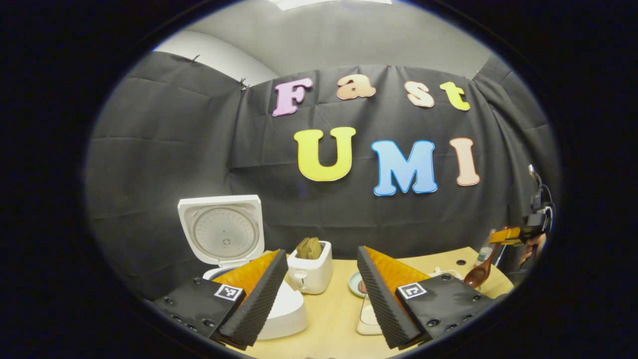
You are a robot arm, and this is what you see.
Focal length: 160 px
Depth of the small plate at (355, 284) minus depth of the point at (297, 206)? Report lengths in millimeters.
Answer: -401 mm
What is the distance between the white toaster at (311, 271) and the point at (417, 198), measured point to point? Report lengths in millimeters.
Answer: 657 mm
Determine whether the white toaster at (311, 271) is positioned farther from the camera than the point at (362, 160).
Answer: No
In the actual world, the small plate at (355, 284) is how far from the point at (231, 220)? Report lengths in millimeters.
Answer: 550 mm
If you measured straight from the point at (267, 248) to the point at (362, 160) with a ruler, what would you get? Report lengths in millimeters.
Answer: 885 mm
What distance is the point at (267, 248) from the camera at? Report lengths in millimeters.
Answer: 956 mm
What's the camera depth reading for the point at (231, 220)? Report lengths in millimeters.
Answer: 413 mm
